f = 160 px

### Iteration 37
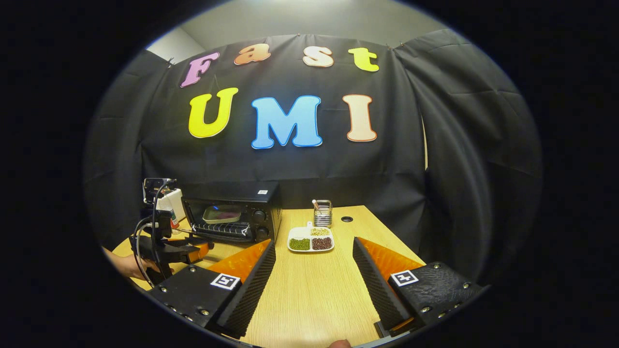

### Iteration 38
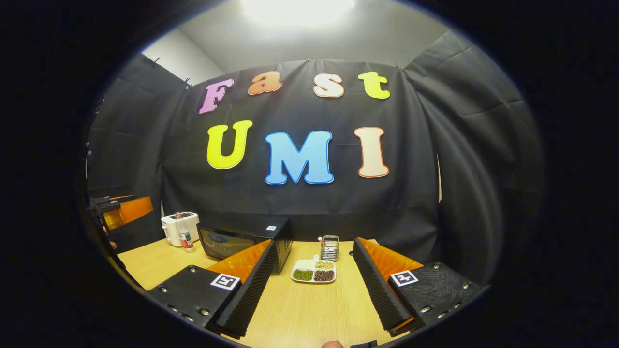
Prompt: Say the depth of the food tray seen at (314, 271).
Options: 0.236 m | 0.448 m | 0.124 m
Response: 0.448 m

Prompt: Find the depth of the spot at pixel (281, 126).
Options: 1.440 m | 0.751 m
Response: 0.751 m

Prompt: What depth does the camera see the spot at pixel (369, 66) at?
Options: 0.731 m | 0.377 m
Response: 0.731 m

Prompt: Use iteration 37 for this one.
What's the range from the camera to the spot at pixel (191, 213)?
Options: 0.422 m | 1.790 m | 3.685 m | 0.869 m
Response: 0.422 m

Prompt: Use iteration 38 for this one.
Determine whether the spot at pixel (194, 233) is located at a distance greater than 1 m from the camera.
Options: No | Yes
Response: No

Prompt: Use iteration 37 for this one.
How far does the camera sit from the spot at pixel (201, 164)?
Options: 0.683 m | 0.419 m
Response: 0.683 m

